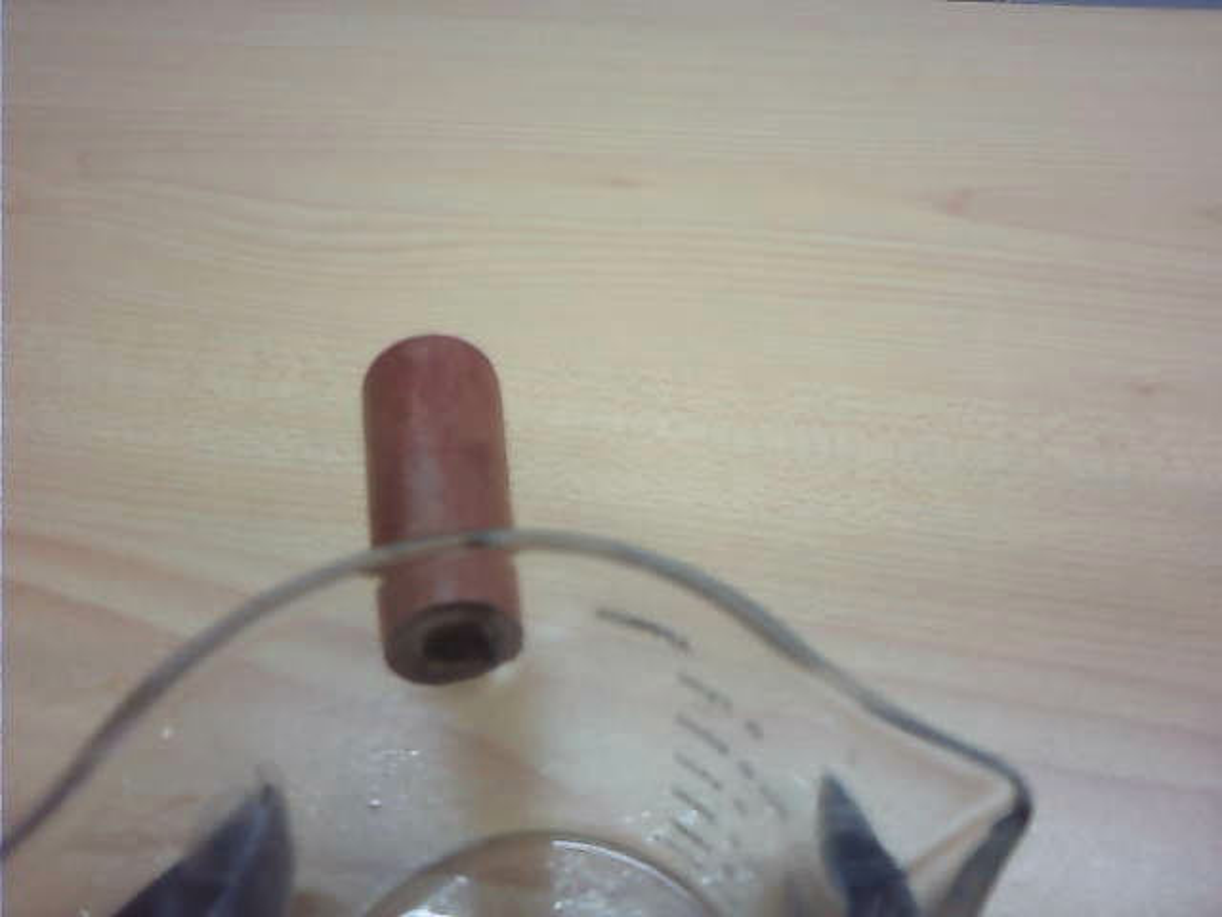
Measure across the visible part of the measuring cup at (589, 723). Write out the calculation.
Actual size ≈ 11.3 cm
Endpoints: (104, 723), (923, 723)
Size in the image = 923 − 104 = 819 px
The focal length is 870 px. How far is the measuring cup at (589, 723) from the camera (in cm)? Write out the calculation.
Depth = focal length × actual size ÷ size in the image = 870 × 11.3 ÷ 819 = 12.0 cm
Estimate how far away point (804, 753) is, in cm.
11.7
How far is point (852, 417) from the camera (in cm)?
17.2
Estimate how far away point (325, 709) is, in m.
0.12
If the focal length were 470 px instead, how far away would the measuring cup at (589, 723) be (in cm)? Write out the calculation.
Depth = focal length × actual size ÷ size in the image = 470 × 11.3 ÷ 819 = 6.5 cm
